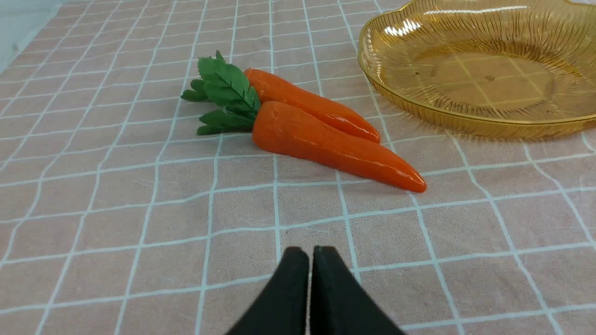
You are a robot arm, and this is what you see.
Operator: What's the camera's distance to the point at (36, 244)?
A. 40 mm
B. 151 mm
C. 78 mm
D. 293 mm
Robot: D. 293 mm
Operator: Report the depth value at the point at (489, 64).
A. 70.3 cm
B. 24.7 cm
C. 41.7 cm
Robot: C. 41.7 cm
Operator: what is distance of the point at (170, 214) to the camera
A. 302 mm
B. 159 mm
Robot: A. 302 mm
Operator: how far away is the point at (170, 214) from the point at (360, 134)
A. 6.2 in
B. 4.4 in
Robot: A. 6.2 in
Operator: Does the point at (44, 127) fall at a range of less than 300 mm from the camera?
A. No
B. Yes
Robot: A. No
